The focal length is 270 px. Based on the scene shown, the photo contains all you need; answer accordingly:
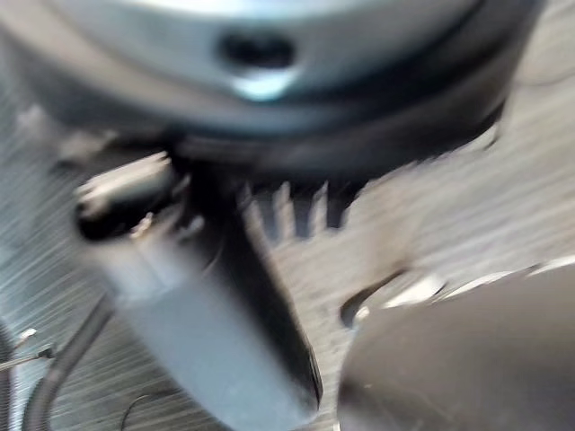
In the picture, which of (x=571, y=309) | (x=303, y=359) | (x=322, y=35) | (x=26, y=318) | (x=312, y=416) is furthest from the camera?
(x=26, y=318)

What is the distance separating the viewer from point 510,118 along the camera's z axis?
0.49 m

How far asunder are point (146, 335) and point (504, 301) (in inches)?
6.14

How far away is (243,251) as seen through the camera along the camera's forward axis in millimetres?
62

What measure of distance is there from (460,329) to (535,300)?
0.114 feet

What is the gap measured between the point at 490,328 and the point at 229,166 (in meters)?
0.14

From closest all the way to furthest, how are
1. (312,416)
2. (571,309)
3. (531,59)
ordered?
(571,309) < (312,416) < (531,59)

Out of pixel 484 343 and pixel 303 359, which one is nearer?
pixel 303 359

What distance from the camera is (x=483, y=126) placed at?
66 mm

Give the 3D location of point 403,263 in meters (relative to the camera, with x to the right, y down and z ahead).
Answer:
(0.247, 0.081, 0.571)

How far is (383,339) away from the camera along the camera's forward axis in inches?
6.05

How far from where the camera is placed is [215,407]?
87 millimetres

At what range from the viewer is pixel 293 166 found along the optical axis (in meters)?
0.06

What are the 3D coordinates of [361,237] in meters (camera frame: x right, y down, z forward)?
(0.167, 0.028, 0.601)

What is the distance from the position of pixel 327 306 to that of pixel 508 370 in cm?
55.6

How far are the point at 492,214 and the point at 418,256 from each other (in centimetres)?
15.2

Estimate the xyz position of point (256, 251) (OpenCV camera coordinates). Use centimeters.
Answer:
(-0.8, 0.7, 6.8)

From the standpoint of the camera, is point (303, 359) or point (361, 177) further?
point (303, 359)

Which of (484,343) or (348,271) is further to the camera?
(348,271)

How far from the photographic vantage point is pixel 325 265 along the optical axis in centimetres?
64.1

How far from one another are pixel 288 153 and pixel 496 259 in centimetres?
60.5

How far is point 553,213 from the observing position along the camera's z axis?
47.4cm

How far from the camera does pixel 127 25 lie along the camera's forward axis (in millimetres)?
81
